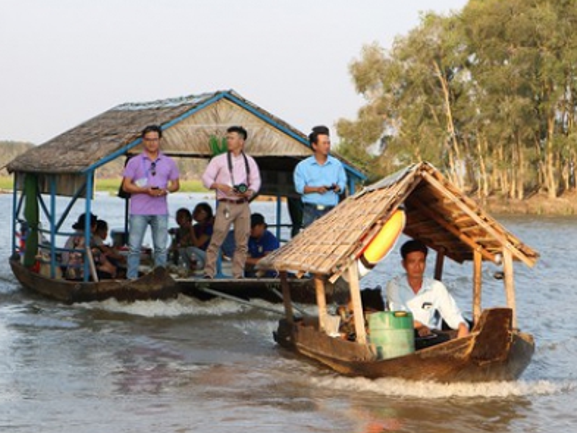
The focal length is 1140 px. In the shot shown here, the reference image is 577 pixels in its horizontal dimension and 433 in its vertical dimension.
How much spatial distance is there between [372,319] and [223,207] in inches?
182

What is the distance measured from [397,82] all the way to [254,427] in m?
49.6

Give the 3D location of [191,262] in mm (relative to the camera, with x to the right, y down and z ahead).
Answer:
(-1321, 621, 15533)

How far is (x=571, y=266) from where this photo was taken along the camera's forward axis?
26299 mm

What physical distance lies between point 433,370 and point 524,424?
3.04 ft

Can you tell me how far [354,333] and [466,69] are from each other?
158ft

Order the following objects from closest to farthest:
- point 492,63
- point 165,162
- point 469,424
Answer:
point 469,424 → point 165,162 → point 492,63

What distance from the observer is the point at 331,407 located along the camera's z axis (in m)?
9.14

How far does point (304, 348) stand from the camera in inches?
429

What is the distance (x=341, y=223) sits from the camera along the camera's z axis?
10222mm

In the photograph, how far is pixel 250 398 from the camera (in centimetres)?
944

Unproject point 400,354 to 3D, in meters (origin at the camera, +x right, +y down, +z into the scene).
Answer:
(0.93, 1.15, 9.44)

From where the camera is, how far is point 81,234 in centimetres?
1535

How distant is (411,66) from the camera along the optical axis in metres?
56.6

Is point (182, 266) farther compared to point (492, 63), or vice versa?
point (492, 63)

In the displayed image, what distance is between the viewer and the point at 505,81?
54342 mm

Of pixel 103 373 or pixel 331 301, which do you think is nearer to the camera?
pixel 103 373

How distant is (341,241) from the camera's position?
9731mm

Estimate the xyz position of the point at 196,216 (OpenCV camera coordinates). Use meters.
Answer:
(-1.30, 0.00, 15.96)

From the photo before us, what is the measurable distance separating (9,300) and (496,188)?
155 ft

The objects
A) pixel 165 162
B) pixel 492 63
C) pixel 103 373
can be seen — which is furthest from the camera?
pixel 492 63

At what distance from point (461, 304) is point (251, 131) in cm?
490
